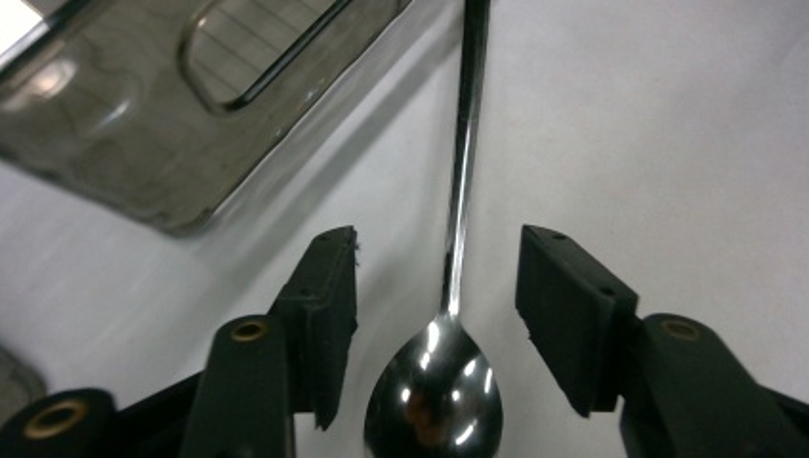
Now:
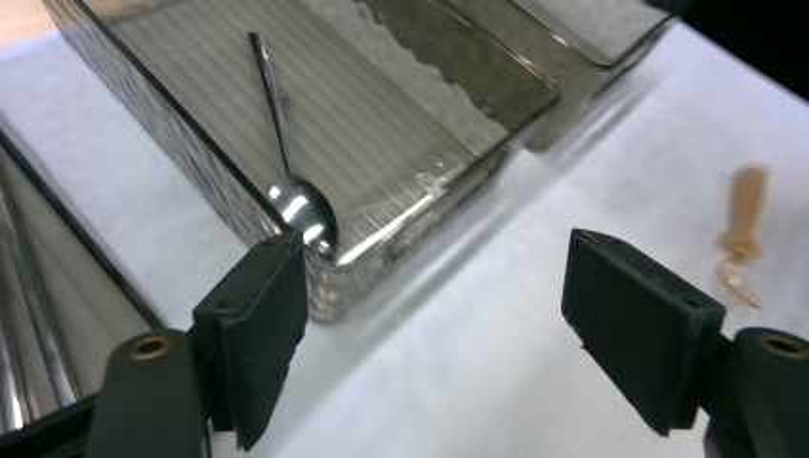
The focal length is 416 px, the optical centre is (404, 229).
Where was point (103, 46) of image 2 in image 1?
out of view
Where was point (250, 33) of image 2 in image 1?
out of view
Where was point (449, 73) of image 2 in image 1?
out of view
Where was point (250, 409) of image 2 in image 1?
on the gripper
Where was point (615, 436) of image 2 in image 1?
hidden
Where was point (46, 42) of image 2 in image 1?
out of view
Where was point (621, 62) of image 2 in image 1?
out of view
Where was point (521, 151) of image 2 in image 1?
out of view
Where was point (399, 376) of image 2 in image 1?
hidden
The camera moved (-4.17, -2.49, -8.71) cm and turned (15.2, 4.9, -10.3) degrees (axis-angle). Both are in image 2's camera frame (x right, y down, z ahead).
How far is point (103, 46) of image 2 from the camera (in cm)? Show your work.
Same point in image 1: out of view, so can't triangulate
Depth by eye ≈ 18.3 cm
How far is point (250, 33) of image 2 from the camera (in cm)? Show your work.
Same point in image 1: out of view, so can't triangulate
Depth by eye ≈ 28.6 cm
